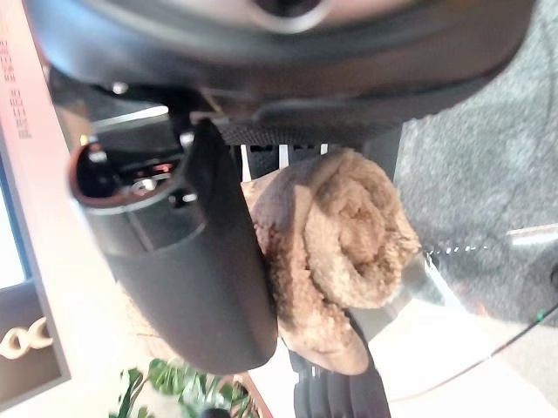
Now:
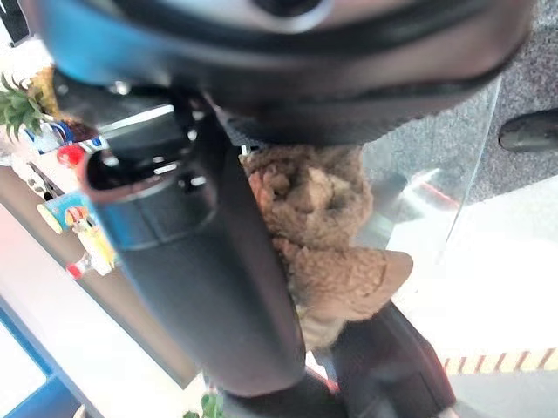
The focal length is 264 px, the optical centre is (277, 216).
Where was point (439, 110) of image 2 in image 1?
on the gripper
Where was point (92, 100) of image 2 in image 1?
on the gripper
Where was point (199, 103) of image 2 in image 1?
on the gripper
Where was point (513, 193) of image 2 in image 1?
[541, 330]
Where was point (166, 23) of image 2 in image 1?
on the gripper
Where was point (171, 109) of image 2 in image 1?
moved
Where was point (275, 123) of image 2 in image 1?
on the gripper
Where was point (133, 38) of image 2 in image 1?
on the gripper
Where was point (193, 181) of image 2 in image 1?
moved
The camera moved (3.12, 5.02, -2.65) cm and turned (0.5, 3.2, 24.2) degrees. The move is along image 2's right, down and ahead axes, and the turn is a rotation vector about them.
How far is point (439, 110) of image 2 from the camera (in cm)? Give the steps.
Match in image 1: it moves with the camera, so can't triangulate
Depth by eye ≈ 5.8 cm
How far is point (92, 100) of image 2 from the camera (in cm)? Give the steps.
Match in image 1: it moves with the camera, so can't triangulate
Depth by eye ≈ 5.3 cm
